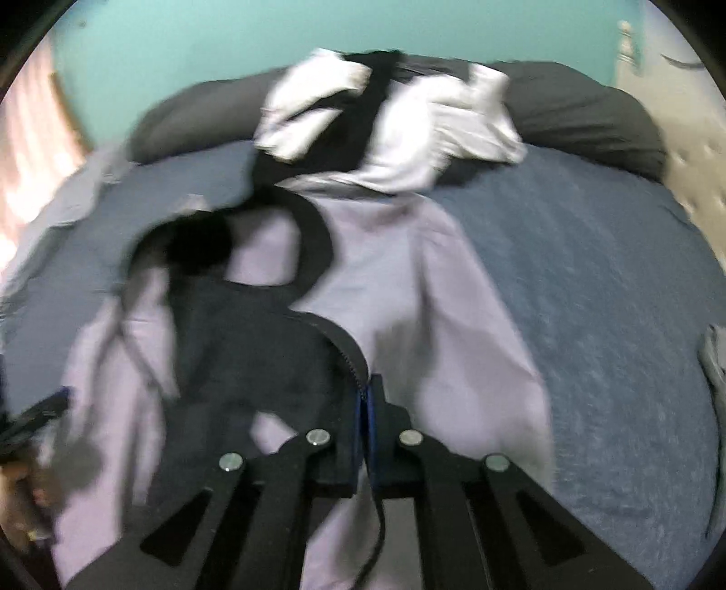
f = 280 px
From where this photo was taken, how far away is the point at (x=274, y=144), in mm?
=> The point at (x=274, y=144) sits about 424 mm away.
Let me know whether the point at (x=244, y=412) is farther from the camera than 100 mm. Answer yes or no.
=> Yes.
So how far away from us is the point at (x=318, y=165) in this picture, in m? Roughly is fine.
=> Maybe 0.37 m.
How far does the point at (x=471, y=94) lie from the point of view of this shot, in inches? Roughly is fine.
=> About 15 in.
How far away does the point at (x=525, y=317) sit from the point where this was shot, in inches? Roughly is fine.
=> The camera is 9 in from the point at (x=525, y=317).
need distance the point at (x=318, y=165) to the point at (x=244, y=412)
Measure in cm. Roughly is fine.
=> The distance is about 34 cm.
